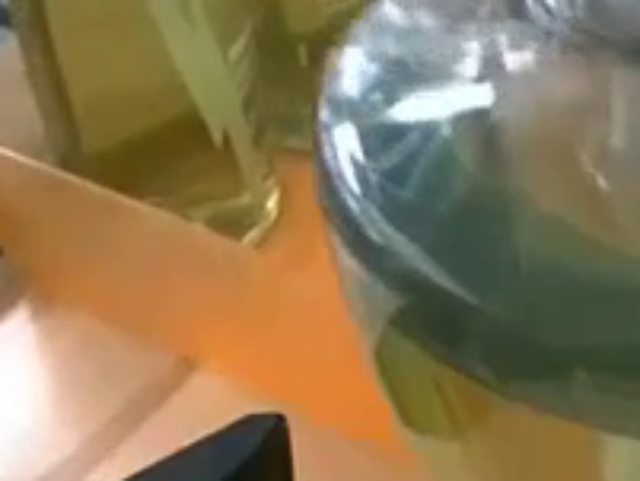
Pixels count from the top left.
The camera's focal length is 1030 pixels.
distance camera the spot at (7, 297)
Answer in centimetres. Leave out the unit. 37.5
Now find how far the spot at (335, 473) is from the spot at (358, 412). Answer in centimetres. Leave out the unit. 1.9
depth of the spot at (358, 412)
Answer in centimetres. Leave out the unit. 29.9
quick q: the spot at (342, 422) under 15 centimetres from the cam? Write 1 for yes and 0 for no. 0
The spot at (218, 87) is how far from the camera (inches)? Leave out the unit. 13.7
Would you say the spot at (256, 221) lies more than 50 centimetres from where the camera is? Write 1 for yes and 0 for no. 0
